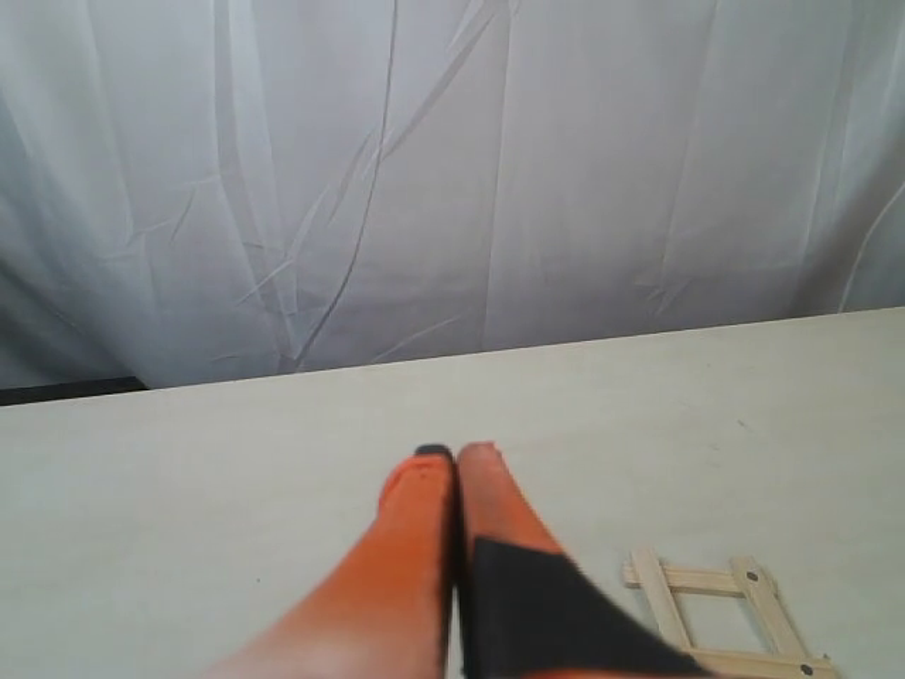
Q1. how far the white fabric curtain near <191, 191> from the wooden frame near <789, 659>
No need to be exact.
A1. 68 cm

